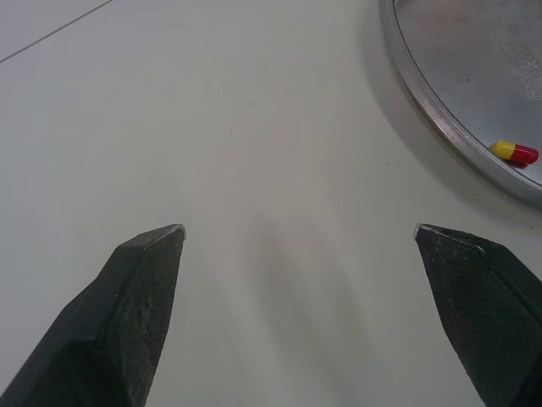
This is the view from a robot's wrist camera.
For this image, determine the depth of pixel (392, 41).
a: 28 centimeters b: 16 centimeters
b

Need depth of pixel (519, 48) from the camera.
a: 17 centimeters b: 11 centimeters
a

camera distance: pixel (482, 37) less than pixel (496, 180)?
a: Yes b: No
b

